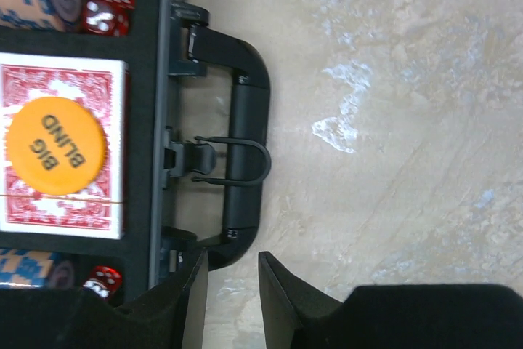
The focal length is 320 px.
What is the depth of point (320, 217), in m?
0.22
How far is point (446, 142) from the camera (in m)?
0.21
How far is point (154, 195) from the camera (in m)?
0.17
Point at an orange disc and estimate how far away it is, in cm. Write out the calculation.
Location: (56, 141)
Opposite edges: (21, 110), (91, 181)
Size in the image = √((91 - 21)² + (181 - 110)²) = 100 px
Real size ≈ 4.8 cm
Depth = focal length × real size / size in the image = 320 × 4.8 / 100 = 15.4 cm
